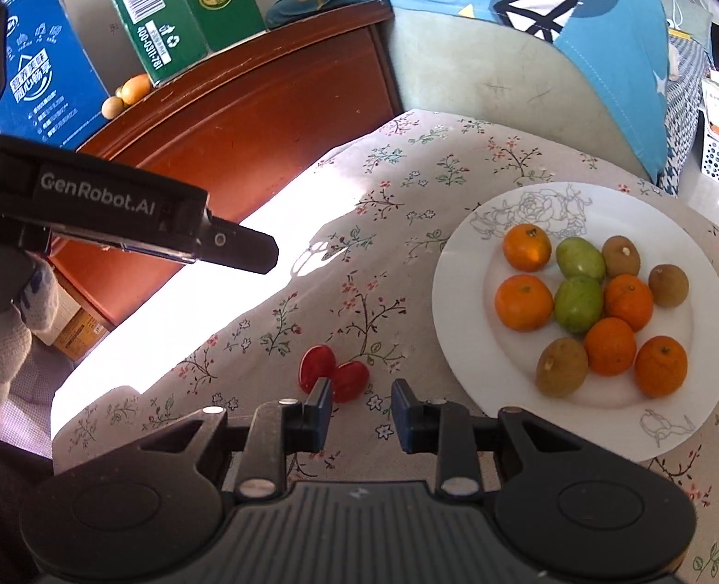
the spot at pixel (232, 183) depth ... 336 mm
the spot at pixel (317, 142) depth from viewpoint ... 373 mm
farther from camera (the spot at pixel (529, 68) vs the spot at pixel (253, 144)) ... the spot at pixel (253, 144)
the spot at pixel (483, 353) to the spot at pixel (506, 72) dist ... 279 mm
